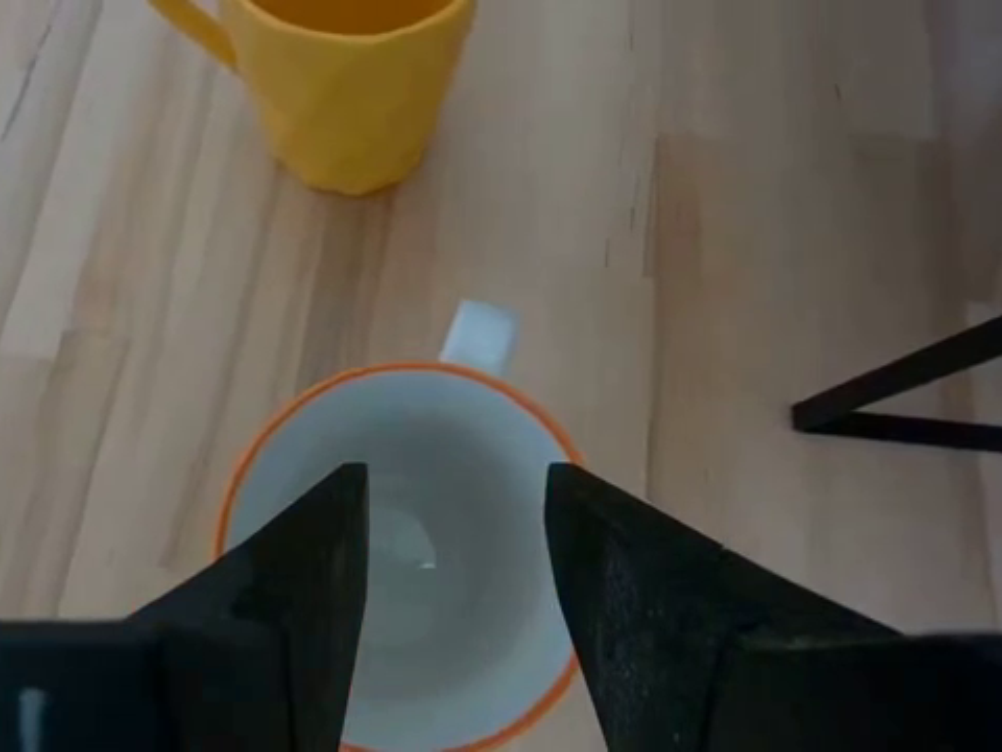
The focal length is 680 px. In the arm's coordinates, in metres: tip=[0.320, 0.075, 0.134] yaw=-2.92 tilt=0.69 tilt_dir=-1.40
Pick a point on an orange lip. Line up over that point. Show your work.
Orange lip: pixel (451, 368)
Going straight down, the gripper lands at: (422, 571)
Offset right in the picture ≈ 0.001 m
Offset up in the picture ≈ 0.038 m
Picture right, in the arm's axes = (cos(yaw), sin(yaw)) = (cos(-2.92), sin(-2.92)) = (-0.976, -0.220)
Picture up, in the arm's axes = (-sin(yaw), cos(yaw)) = (0.220, -0.976)
Move = offset right × picture right + offset up × picture up = 0.001 × (-0.976, -0.220) + 0.038 × (0.220, -0.976) = (0.007, -0.037) m
Target = tip + move = (0.320, 0.075) + (0.007, -0.037) = (0.327, 0.038) m
Distance to move = √(0.007² + (-0.037)²) = 0.038 m
Lined up before moving (within 0.02 m)? 0.038 ≥ 0.02, so no
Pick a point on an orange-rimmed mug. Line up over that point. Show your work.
Orange-rimmed mug: pixel (466, 654)
Going straight down, the gripper lands at: (422, 571)
Offset right in the picture ≈ 0.004 m
Offset up in the picture ≈ -0.026 m
Picture right, in the arm's axes = (cos(yaw), sin(yaw)) = (cos(-2.92), sin(-2.92)) = (-0.976, -0.220)
Picture up, in the arm's axes = (-sin(yaw), cos(yaw)) = (0.220, -0.976)
Move = offset right × picture right + offset up × picture up = 0.004 × (-0.976, -0.220) + (-0.026) × (0.220, -0.976) = (-0.010, 0.024) m
Target = tip + move = (0.320, 0.075) + (-0.010, 0.024) = (0.310, 0.099) m
Distance to move = √((-0.010)² + 0.024²) = 0.026 m
Lined up before moving (within 0.02 m)? 0.026 ≥ 0.02, so no
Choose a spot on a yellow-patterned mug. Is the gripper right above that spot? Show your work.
Yellow-patterned mug: pixel (345, 63)
Going straight down, the gripper lands at: (422, 571)
Offset right in the picture ≈ -0.027 m
Offset up in the picture ≈ 0.137 m
Picture right, in the arm's axes = (cos(yaw), sin(yaw)) = (cos(-2.92), sin(-2.92)) = (-0.976, -0.220)
Picture up, in the arm's axes = (-sin(yaw), cos(yaw)) = (0.220, -0.976)
Move = offset right × picture right + offset up × picture up = -0.027 × (-0.976, -0.220) + 0.137 × (0.220, -0.976) = (0.056, -0.128) m
Target = tip + move = (0.320, 0.075) + (0.056, -0.128) = (0.376, -0.053) m
Distance to move = √(0.056² + (-0.128)²) = 0.140 m
Lined up (within 0.02 m)? 0.140 ≥ 0.02, so no
